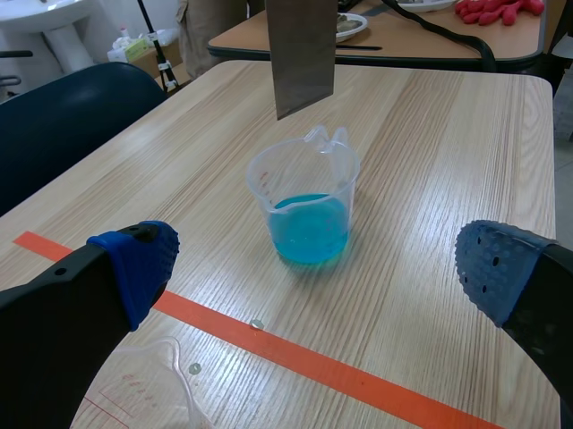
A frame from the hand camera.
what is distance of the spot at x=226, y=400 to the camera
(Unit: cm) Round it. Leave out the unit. 25
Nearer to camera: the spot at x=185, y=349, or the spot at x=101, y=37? spot at x=185, y=349
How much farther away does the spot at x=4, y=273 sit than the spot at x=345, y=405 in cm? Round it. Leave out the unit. 14
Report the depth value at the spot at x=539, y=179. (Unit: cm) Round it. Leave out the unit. 37
